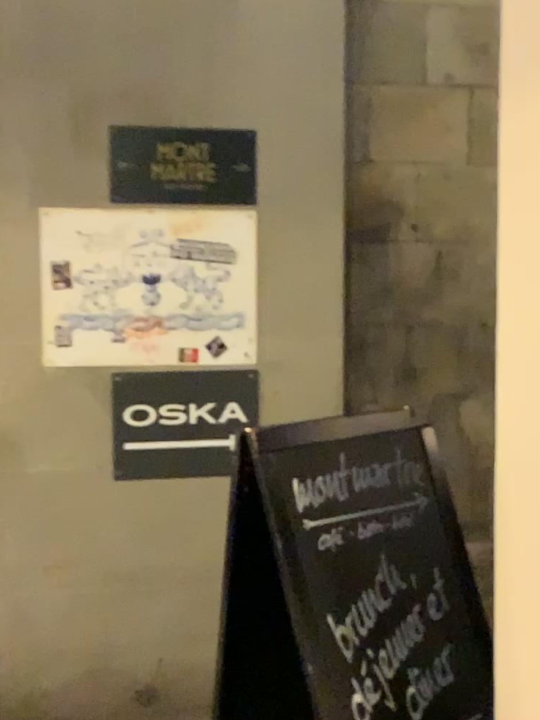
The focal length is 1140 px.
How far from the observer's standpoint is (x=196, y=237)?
4.22m

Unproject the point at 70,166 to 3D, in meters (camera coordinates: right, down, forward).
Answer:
(-0.71, -0.69, 4.08)

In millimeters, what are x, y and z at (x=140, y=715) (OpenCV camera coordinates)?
(-482, 1336, 4232)

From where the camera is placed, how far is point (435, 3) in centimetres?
458

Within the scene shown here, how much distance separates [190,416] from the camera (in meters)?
4.22

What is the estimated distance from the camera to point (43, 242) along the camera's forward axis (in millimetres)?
4058

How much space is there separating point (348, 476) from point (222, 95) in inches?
81.1

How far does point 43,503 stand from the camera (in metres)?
4.07

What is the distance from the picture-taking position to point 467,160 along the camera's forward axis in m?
4.64

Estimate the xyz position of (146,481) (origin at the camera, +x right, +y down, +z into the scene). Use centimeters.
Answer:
(-45, 45, 419)

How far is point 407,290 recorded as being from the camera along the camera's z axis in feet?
15.0

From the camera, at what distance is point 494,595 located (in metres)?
2.39

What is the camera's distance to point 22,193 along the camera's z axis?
13.3 ft
